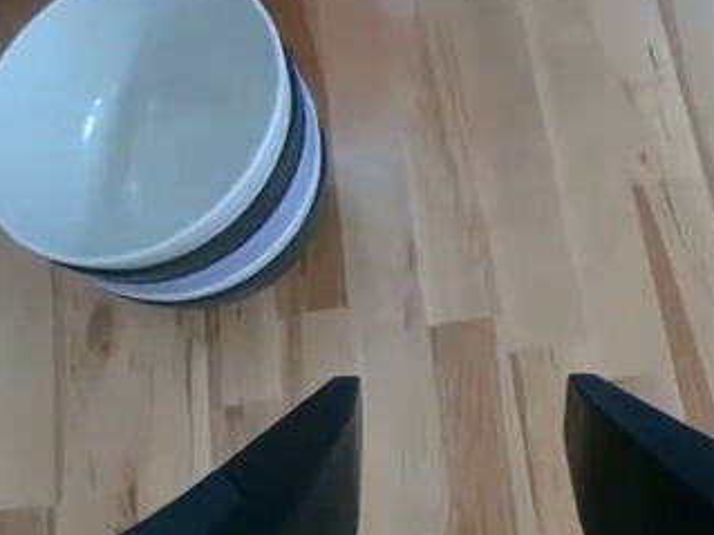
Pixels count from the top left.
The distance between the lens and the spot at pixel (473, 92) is 47.1 centimetres.
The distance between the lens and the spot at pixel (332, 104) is 48.3 centimetres.
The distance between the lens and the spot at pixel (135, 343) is 45.1 centimetres.
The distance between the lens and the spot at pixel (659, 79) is 45.5 centimetres.
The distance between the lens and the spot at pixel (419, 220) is 45.0 centimetres.
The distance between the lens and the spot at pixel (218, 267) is 34.1 centimetres.
